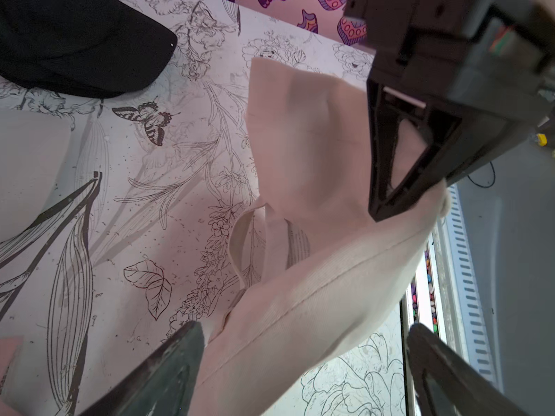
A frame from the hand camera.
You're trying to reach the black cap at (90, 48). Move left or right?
left
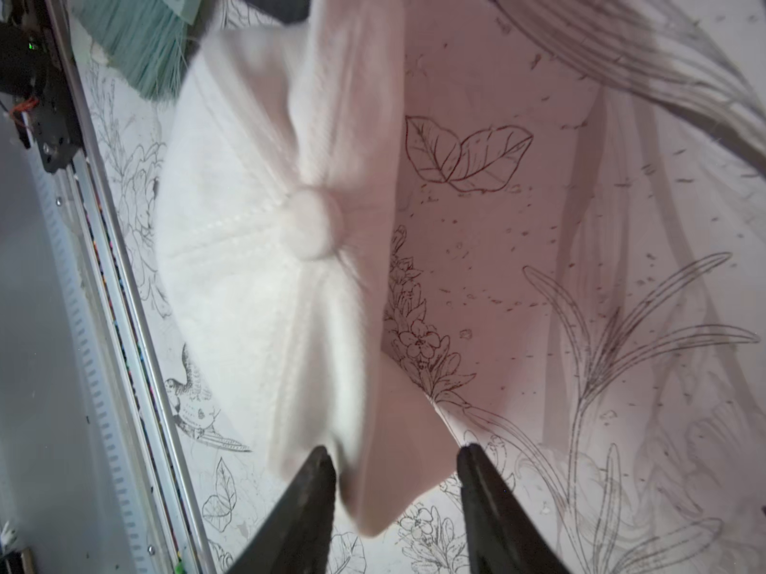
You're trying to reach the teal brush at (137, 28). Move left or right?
left
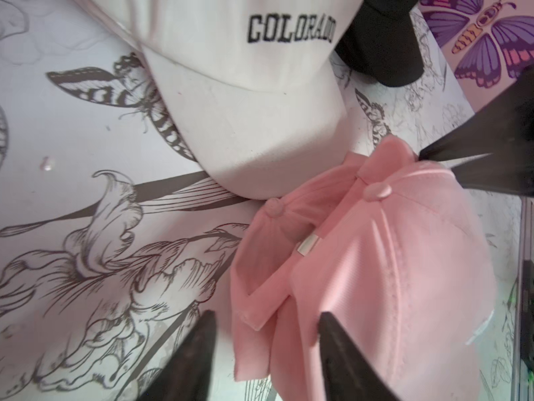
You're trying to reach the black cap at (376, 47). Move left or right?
right
